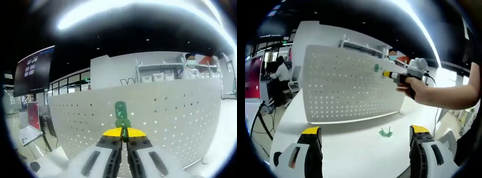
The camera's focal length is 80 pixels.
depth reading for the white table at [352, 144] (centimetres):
27.4
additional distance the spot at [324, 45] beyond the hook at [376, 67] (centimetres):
166.4
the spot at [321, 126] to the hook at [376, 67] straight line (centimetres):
41.9
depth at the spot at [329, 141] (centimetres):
26.0
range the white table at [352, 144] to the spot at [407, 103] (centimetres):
89.9
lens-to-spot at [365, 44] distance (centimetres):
281.0
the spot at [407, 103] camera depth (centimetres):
92.6
